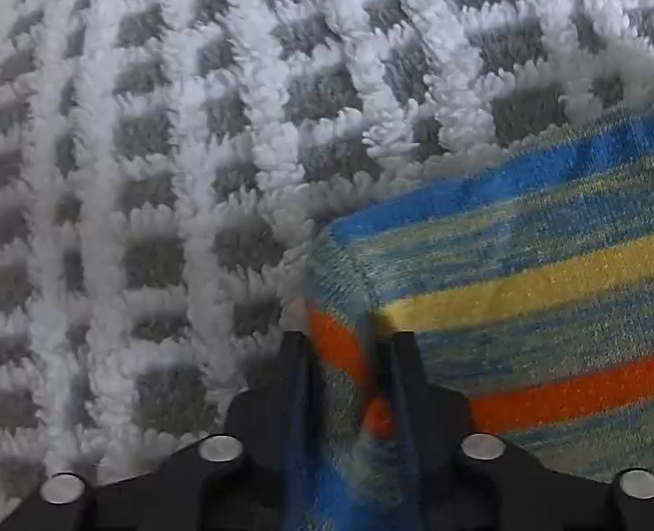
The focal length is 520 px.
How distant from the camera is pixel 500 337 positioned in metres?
0.107

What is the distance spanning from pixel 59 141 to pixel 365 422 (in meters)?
0.133

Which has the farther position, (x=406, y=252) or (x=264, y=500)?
(x=406, y=252)

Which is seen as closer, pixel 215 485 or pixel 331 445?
pixel 215 485

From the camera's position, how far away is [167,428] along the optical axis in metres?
0.124

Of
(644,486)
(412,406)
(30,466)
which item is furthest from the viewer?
(30,466)

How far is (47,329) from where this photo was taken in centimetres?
14.0

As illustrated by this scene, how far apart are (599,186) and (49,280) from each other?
0.511ft

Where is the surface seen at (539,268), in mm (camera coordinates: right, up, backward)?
(47, -1, -108)

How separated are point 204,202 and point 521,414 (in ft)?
0.312

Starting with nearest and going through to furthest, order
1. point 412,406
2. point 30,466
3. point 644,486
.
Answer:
point 644,486, point 412,406, point 30,466

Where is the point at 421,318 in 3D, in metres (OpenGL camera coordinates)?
(0.020, -0.012, -0.111)

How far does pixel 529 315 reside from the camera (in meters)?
0.107

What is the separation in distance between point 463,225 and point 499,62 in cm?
5.3

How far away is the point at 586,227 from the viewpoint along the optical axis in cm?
10.7

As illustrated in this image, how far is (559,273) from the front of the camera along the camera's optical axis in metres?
0.107

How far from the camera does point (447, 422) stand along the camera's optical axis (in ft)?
0.266

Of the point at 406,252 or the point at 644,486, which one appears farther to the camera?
the point at 406,252

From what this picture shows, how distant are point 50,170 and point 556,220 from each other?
0.503 ft

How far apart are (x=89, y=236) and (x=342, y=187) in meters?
0.078

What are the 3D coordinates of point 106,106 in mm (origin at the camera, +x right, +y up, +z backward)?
(-73, 51, -153)

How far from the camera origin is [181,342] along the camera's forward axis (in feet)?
0.425

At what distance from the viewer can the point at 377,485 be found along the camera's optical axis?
103mm
